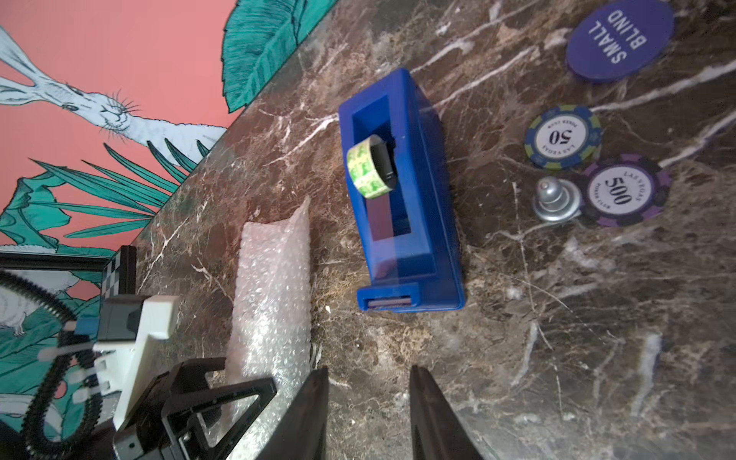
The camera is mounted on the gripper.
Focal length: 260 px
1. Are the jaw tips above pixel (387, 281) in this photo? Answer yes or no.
No.
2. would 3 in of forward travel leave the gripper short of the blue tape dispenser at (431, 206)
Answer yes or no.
yes
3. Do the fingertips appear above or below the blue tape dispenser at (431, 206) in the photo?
The fingertips appear below the blue tape dispenser at (431, 206) in the photo.
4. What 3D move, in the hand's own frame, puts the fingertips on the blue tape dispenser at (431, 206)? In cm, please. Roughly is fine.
You'd move 4 cm right, 3 cm up and 10 cm forward.
